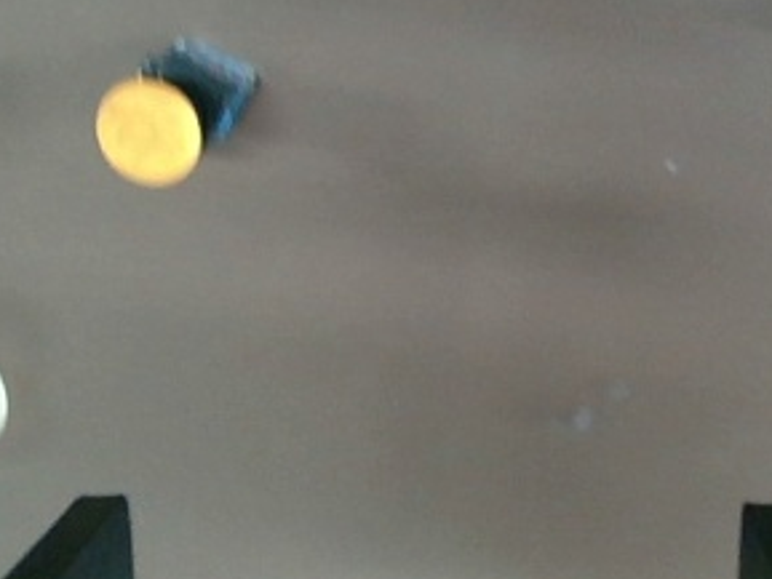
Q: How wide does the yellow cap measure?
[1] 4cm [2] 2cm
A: 1
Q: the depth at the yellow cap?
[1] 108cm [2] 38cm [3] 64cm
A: 2
